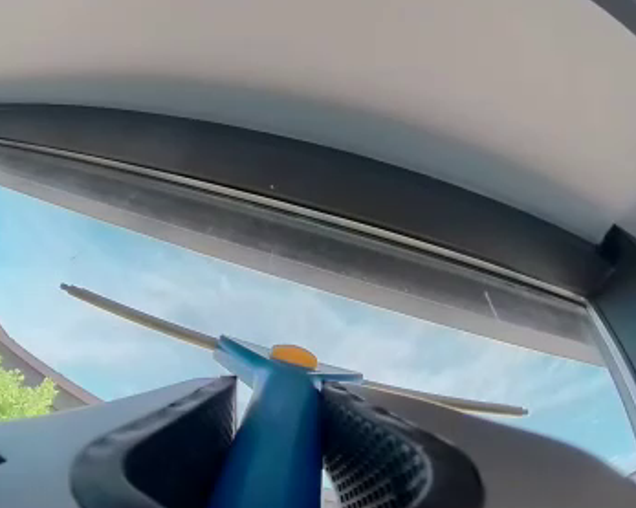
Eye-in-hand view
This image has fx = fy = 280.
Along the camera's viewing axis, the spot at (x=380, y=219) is 13.6 in out.
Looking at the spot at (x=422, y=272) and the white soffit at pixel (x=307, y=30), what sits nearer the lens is the white soffit at pixel (x=307, y=30).
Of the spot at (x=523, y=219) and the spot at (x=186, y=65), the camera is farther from the spot at (x=523, y=219).
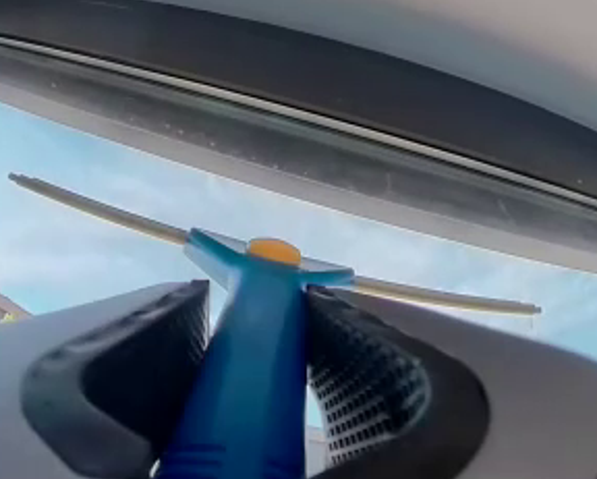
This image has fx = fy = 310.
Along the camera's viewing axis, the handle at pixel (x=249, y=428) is 3.1 in out.
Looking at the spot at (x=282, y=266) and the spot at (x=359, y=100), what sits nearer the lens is the spot at (x=282, y=266).
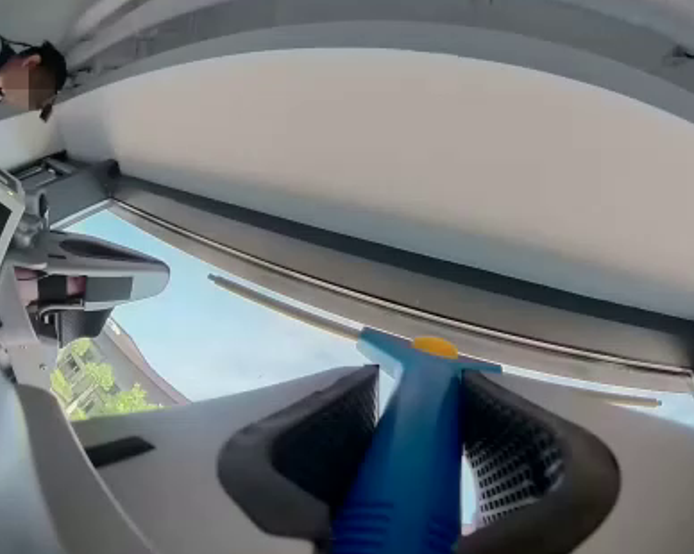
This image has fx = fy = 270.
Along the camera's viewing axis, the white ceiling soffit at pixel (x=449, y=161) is 12.1 in out.
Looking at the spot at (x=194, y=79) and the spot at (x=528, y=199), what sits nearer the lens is the spot at (x=528, y=199).
